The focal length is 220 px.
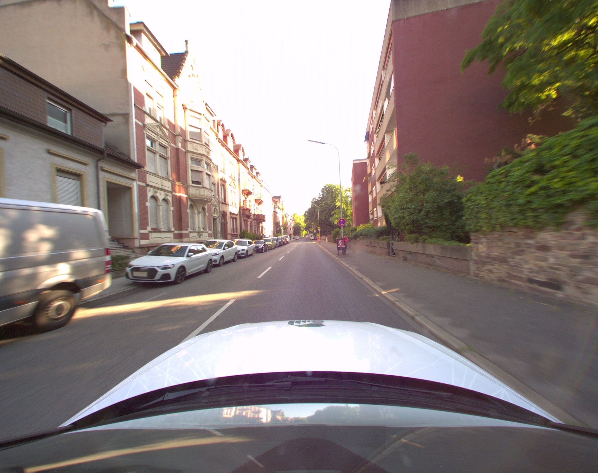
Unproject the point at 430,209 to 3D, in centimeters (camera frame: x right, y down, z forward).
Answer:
(493, -100, 868)

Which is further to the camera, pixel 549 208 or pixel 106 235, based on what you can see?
pixel 106 235

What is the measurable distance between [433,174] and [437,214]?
2.27 m

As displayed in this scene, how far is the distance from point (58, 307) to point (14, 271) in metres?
1.03

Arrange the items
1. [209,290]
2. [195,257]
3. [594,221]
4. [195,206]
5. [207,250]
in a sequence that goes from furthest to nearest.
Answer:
1. [195,206]
2. [207,250]
3. [195,257]
4. [209,290]
5. [594,221]

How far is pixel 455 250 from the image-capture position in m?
7.35

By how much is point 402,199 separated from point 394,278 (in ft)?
15.0

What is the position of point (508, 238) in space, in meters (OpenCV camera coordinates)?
(4.99, 0.07, 5.43)

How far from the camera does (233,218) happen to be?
31.3 meters

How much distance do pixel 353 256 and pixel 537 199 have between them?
1071cm

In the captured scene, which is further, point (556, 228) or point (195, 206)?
point (195, 206)

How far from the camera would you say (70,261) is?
4439mm

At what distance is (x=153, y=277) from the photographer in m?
7.71

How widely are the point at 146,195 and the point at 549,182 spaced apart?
1787 centimetres

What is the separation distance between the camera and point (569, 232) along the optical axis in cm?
416

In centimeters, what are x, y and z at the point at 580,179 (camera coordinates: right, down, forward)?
(464, -92, 374)

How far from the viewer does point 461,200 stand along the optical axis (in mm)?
6815

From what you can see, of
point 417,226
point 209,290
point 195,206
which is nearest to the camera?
point 209,290

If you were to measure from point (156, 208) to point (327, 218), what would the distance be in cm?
5840

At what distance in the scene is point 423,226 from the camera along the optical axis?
971cm

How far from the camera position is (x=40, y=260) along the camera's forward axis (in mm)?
3976

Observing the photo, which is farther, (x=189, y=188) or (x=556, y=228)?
(x=189, y=188)

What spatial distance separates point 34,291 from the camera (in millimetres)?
3811
